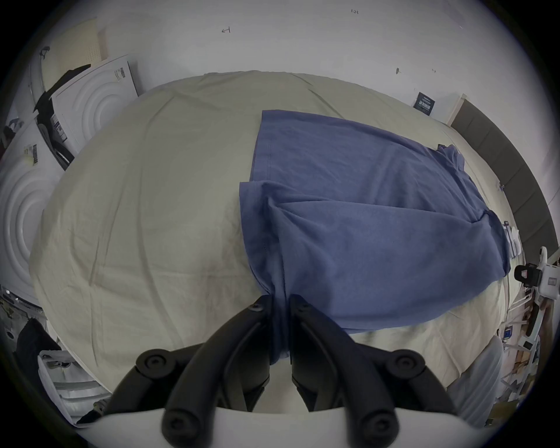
Query: For my depth test, please say which of point (202, 264) and point (311, 361) is the farther object.
Result: Point (202, 264).
Query: For my depth test, please say which of point (212, 194) and point (352, 92) is the farther object.
Result: Point (352, 92).
Query: For my depth test, please say which of point (376, 136) and point (229, 233) is the farther object.
Result: Point (376, 136).
Query: please estimate depth for point (202, 112)
Result: 0.277 meters.
Query: distance point (311, 361) and point (376, 136)
Result: 0.357 meters.
Query: how far point (202, 112) from point (202, 264)
Result: 0.324 meters.
Query: how far away is point (212, 194) from point (352, 92)
Result: 0.633 meters.
